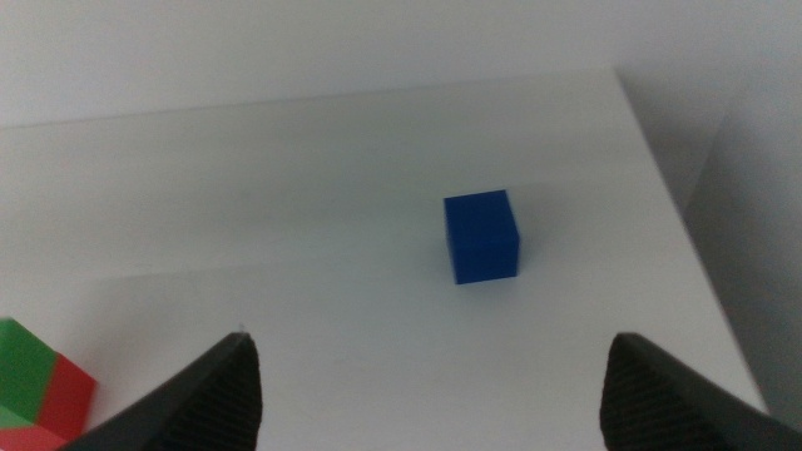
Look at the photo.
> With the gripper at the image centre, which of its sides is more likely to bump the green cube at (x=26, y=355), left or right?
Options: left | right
left
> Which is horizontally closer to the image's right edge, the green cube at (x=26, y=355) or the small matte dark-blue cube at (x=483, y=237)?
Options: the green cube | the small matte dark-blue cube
the small matte dark-blue cube
